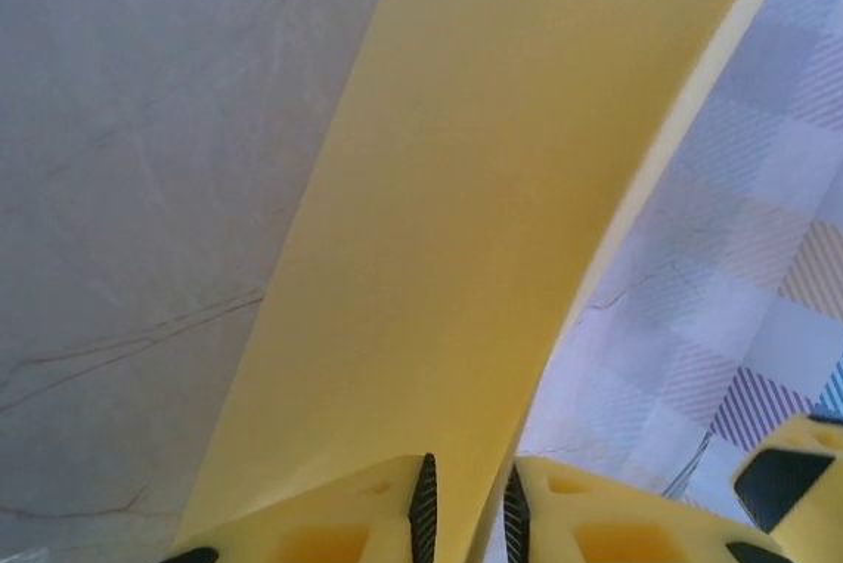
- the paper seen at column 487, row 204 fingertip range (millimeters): 49
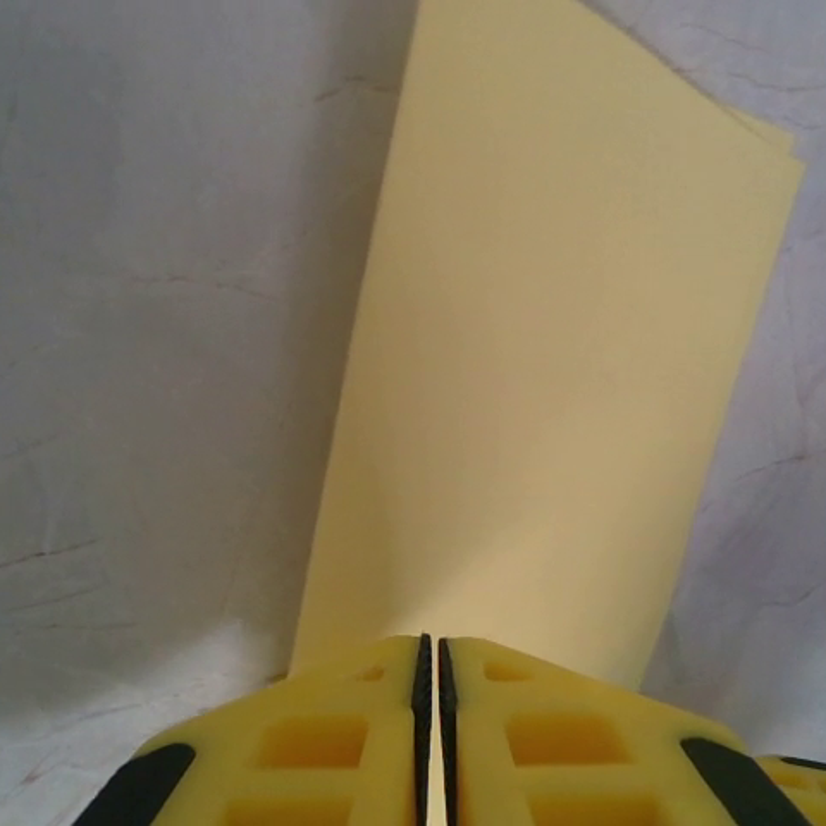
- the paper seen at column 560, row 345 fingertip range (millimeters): 56
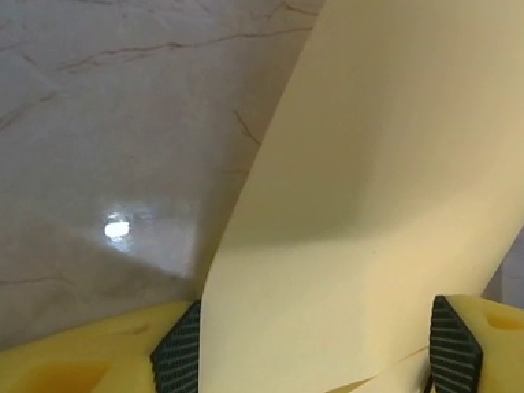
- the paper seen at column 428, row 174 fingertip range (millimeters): 41
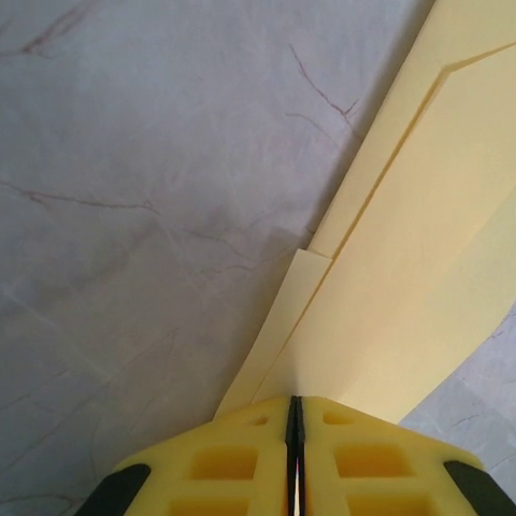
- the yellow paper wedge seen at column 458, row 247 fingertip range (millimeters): 63
